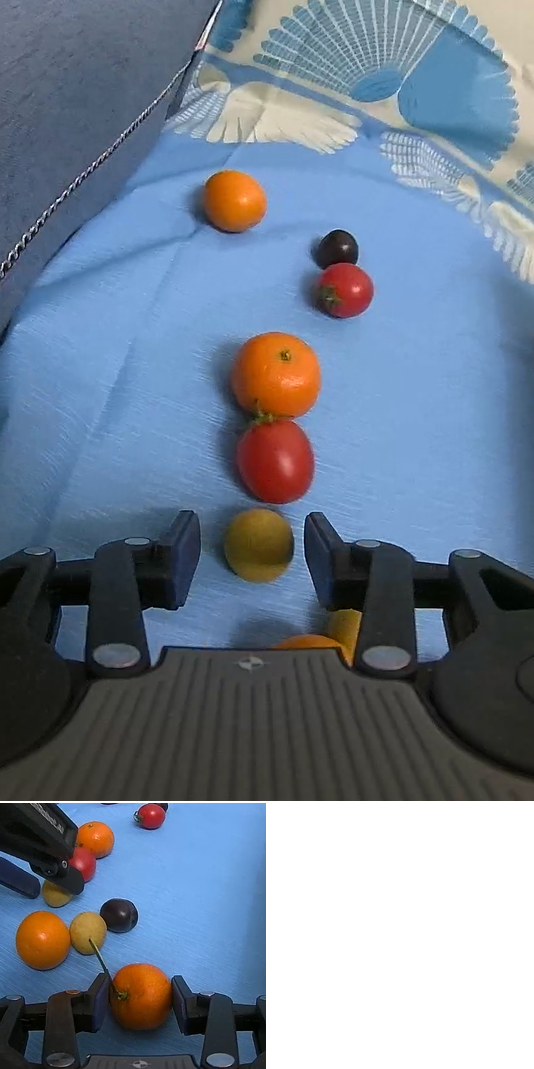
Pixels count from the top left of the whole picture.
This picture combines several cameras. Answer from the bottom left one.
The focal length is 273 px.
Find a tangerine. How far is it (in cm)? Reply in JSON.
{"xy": [141, 996], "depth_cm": 12.3}
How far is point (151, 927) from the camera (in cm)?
21.2
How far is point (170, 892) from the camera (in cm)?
23.8
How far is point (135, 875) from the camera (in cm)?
25.2
